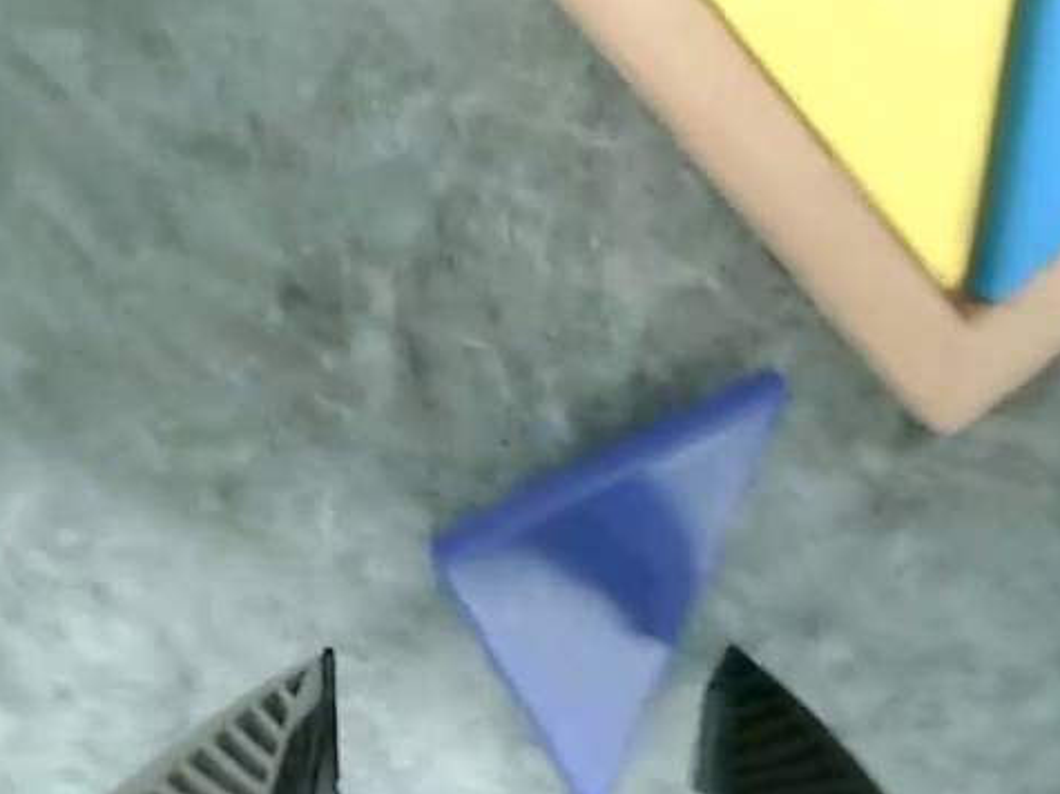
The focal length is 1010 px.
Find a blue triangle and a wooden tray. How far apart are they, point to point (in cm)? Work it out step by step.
Blue triangle: pixel (608, 572), depth: about 13.2 cm
Wooden tray: pixel (775, 159), depth: about 11.6 cm
Gap across the image: about 5.1 cm
Depth gap = 13.2 - 11.6 = 1.6 cm
Distance = sqrt(gap across the image^2 + depth gap^2) = sqrt(5.1^2 + 1.6^2) = 5.3 cm
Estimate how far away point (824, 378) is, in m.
0.131
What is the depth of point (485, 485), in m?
0.136
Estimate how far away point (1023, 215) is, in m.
0.117
